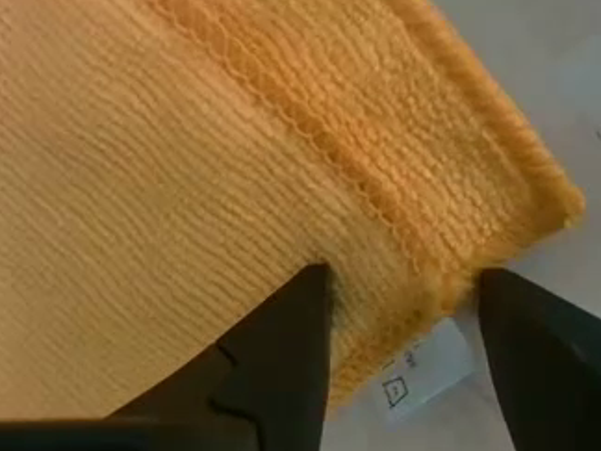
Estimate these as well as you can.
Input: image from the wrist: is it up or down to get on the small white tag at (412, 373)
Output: It's down.
